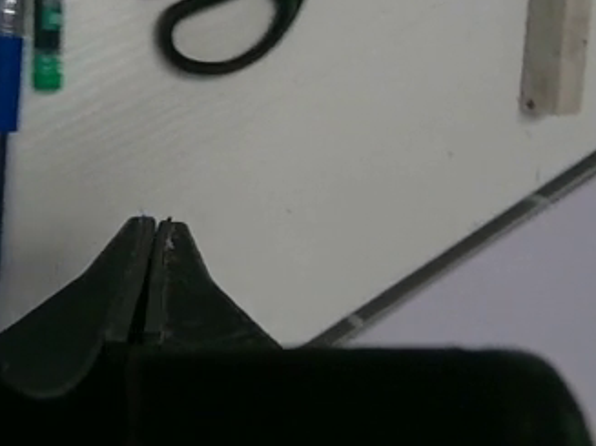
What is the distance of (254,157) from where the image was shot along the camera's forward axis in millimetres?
254

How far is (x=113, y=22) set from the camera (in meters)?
0.218

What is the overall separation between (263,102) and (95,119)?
0.060 metres

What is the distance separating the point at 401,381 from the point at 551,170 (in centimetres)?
30.2

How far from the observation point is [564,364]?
35.2cm

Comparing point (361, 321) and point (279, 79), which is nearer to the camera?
point (279, 79)

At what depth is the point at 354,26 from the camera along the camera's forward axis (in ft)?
0.845

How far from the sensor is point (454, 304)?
31.3 centimetres

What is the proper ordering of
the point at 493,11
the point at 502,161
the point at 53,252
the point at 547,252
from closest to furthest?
the point at 53,252, the point at 493,11, the point at 502,161, the point at 547,252

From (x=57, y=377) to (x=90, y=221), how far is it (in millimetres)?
172

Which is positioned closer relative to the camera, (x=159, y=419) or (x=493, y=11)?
(x=159, y=419)

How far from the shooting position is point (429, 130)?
0.934ft

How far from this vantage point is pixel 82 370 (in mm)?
73

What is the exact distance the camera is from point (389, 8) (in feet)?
0.860

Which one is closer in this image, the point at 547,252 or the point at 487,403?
the point at 487,403

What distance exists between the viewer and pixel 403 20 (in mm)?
266

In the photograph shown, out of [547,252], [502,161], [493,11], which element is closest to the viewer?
[493,11]

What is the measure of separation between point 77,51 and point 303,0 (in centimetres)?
7.9

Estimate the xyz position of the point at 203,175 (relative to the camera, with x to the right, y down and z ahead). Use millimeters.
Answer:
(-33, -17, 248)

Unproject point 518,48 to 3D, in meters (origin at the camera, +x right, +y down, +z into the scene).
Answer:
(0.086, -0.069, 0.293)

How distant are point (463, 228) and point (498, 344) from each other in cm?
5.8

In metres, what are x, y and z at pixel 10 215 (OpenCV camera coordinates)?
(-0.092, -0.002, 0.220)
